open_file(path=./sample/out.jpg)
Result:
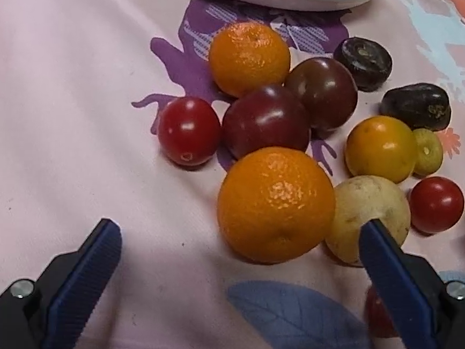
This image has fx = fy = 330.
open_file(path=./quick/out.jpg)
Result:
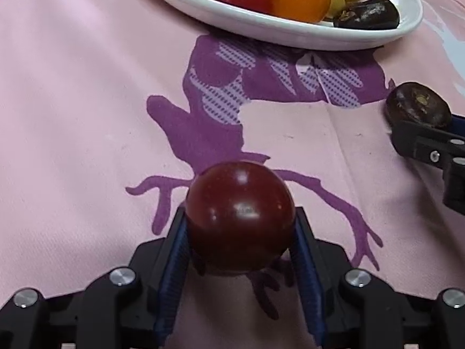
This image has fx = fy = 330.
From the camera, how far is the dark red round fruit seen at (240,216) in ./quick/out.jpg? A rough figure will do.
10 cm
